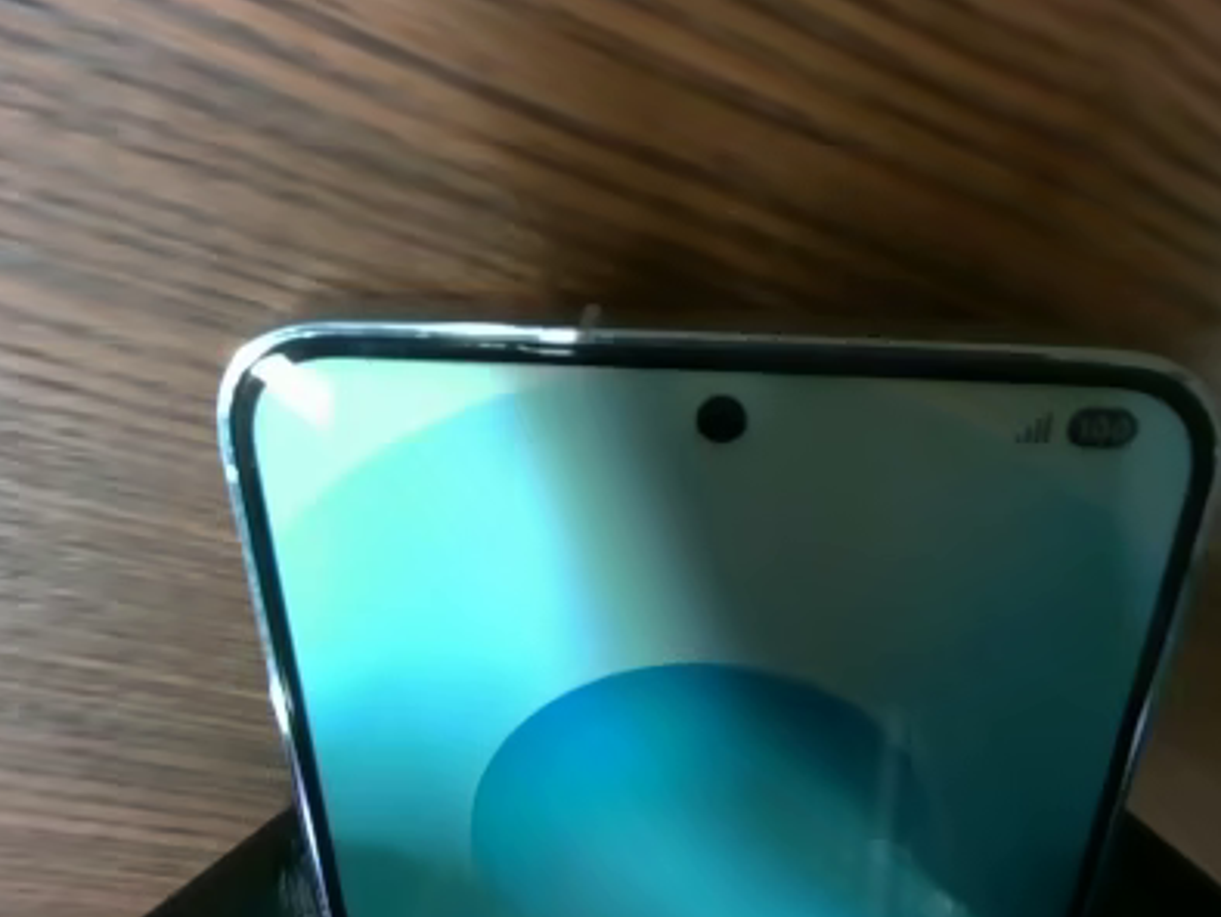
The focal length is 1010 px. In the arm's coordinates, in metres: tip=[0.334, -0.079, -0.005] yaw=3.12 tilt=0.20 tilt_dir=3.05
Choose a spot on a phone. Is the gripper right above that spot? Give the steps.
Phone: at (717, 596)
Spot straight below the gripper: (704, 863)
Error right in the image ≈ -0.001 m
Error up in the image ≈ 0.037 m
Image right, in the arm's axes = (cos(yaw), sin(yaw)) = (cos(3.12), sin(3.12)) = (-1.000, 0.022)
Image up, in the arm's axes = (-sin(yaw), cos(yaw)) = (-0.022, -1.000)
Move = error right * image right + error up * image up = -0.001 * (-1.000, 0.022) + 0.037 * (-0.022, -1.000) = (0.000, -0.037) m
Goal = tip + move = (0.334, -0.079) + (0.000, -0.037) = (0.334, -0.116) m
Length of the move = sqrt(0.000^2 + (-0.037)^2) = 0.037 m
Lined up (within 0.02 m)? 0.037 >= 0.02, so no
